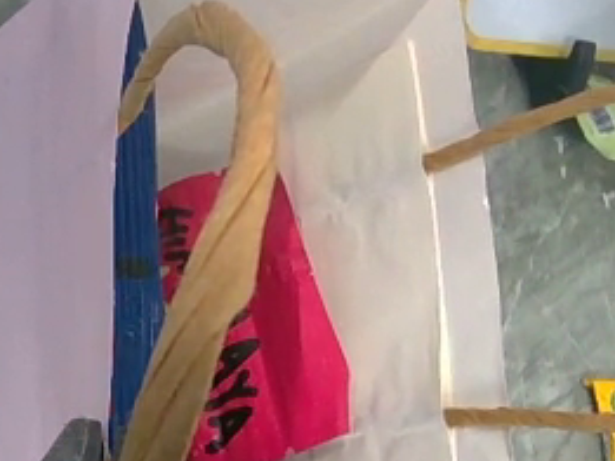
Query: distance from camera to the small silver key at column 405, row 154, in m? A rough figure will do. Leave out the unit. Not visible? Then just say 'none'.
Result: none
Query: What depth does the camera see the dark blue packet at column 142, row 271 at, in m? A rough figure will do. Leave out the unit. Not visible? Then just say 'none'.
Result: 0.17
